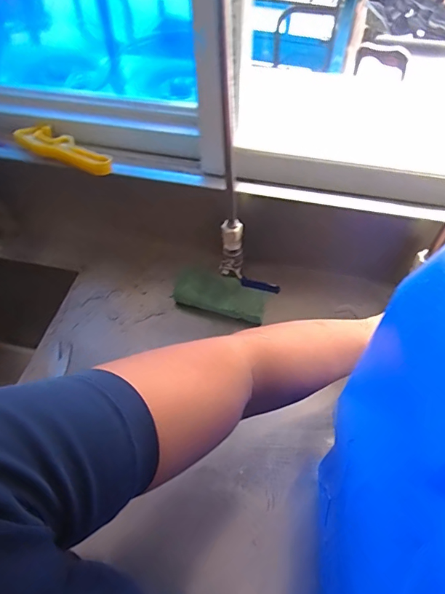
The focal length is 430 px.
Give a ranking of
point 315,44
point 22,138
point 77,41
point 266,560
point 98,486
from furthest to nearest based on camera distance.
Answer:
point 315,44 > point 77,41 > point 22,138 > point 266,560 > point 98,486

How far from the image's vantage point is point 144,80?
88.2cm

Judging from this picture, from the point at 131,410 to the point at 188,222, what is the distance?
523 mm

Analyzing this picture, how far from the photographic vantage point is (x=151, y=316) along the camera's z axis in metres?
0.678

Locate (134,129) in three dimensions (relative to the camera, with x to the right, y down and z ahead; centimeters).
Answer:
(-14.5, -27.6, 70.0)

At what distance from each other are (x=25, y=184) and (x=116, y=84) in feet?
1.050

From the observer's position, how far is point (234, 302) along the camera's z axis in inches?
26.12

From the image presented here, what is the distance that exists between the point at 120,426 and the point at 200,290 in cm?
43.1

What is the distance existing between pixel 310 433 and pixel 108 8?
85.1cm

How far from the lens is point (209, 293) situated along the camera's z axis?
2.203 ft

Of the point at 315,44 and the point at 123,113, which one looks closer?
the point at 123,113

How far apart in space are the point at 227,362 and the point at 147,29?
0.960 meters

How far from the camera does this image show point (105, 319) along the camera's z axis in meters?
0.678

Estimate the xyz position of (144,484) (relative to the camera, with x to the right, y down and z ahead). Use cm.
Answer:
(-4.9, 11.7, 26.6)

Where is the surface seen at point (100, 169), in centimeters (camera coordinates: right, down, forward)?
(-18.0, -18.8, 62.7)

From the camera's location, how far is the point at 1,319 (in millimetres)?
994

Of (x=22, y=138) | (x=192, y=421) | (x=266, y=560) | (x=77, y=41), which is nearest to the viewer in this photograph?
(x=192, y=421)

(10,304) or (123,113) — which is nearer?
(123,113)

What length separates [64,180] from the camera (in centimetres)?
70.4

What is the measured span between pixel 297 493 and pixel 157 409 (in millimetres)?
310

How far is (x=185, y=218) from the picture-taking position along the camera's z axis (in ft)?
2.435

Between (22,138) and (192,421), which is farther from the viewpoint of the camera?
(22,138)

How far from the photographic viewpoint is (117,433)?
248mm
